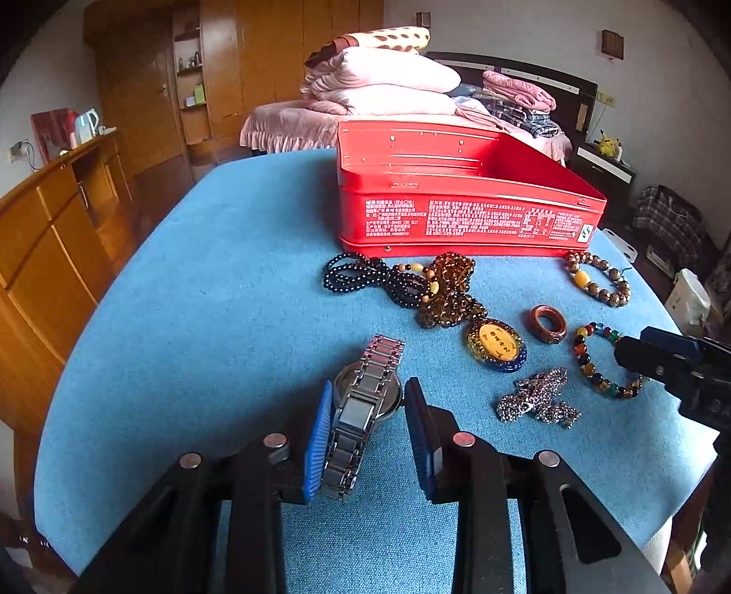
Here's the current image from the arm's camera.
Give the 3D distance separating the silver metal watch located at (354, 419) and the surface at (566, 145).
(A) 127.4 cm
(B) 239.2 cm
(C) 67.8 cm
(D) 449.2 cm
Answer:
(B) 239.2 cm
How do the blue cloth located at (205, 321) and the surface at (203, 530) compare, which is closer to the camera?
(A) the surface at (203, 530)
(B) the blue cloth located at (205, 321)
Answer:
(A) the surface at (203, 530)
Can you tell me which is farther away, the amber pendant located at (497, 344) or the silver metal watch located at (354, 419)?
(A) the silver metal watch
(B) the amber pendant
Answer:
(B) the amber pendant
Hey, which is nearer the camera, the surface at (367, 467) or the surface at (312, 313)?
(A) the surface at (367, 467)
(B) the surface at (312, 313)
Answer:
(A) the surface at (367, 467)
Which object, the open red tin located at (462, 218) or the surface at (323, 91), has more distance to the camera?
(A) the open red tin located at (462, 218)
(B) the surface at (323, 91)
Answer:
(B) the surface at (323, 91)
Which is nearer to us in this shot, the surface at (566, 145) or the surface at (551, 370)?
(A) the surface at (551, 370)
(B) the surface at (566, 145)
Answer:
(A) the surface at (551, 370)
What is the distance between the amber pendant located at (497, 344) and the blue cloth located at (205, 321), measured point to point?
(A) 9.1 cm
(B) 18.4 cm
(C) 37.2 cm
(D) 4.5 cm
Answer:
(B) 18.4 cm
